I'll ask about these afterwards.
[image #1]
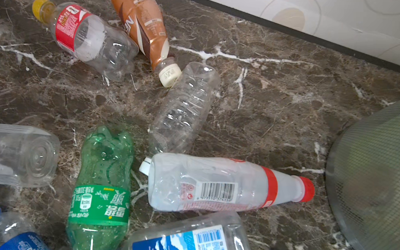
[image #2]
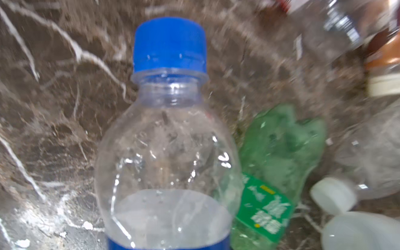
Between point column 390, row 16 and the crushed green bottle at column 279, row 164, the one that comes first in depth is the crushed green bottle at column 279, row 164.
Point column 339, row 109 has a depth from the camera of 256 millimeters.
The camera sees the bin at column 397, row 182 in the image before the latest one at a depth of 231 millimeters.
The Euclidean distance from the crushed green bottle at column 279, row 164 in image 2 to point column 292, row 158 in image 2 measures 13 millimeters.
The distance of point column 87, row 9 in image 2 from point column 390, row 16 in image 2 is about 298 millimeters.
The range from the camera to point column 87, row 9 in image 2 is 203 millimeters.
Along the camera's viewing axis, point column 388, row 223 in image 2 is 181 millimeters out.
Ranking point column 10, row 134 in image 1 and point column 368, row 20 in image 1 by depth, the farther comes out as point column 368, row 20 in image 1.
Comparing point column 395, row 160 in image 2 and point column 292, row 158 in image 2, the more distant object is point column 395, row 160 in image 2.
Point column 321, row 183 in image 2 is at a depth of 216 millimeters.
